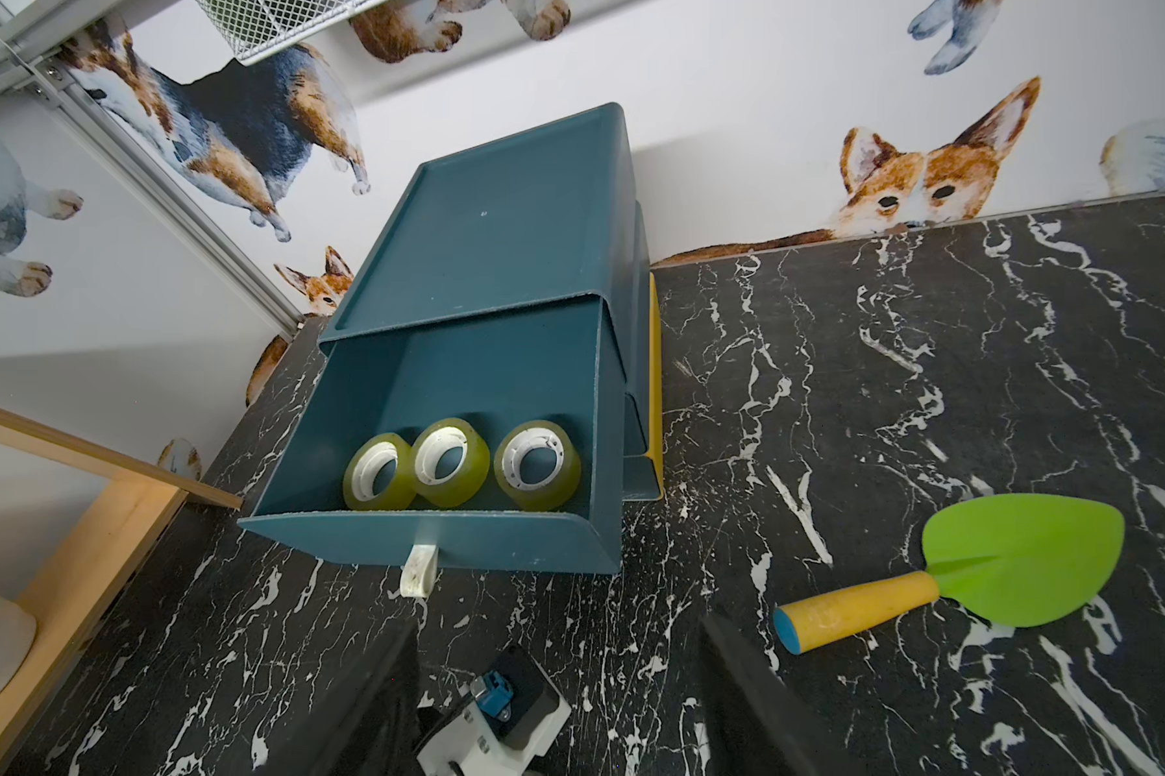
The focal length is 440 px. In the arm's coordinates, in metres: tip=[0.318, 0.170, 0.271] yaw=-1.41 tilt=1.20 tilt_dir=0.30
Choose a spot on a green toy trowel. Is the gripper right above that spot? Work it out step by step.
Green toy trowel: at (1021, 555)
Going straight down, the gripper lands at: (692, 745)
Gap right in the picture: about 0.221 m
Gap up in the picture: about 0.086 m
Picture right, in the arm's axes = (cos(yaw), sin(yaw)) = (cos(-1.41), sin(-1.41)) = (0.160, -0.987)
Picture up, in the arm's axes = (-sin(yaw), cos(yaw)) = (0.987, 0.160)
Move = gap right * picture right + gap up * picture up = 0.221 * (0.160, -0.987) + 0.086 * (0.987, 0.160) = (0.120, -0.204) m
Target = tip + move = (0.318, 0.170) + (0.120, -0.204) = (0.438, -0.034) m
Distance to move = sqrt(0.120^2 + (-0.204)^2) = 0.237 m
Lined up (within 0.02 m)? 0.237 >= 0.02, so no
